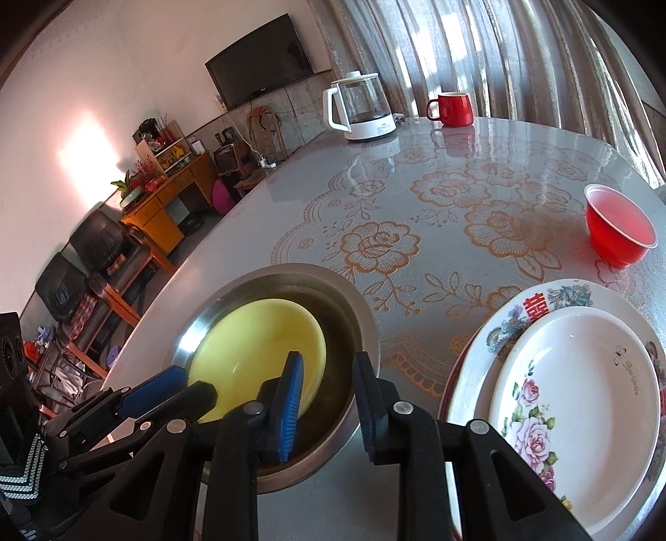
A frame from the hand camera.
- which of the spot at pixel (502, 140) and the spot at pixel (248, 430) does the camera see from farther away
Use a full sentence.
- Of the spot at pixel (502, 140) and the spot at pixel (248, 430), the one with the larger depth is the spot at pixel (502, 140).
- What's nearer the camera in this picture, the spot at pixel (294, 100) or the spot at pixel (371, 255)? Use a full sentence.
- Looking at the spot at pixel (294, 100) and the spot at pixel (371, 255), the camera sits closer to the spot at pixel (371, 255).
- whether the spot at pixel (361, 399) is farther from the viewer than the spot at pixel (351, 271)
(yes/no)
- No.
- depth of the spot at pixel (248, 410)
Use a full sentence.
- The estimated depth of the spot at pixel (248, 410) from the camera is 7.6 centimeters.
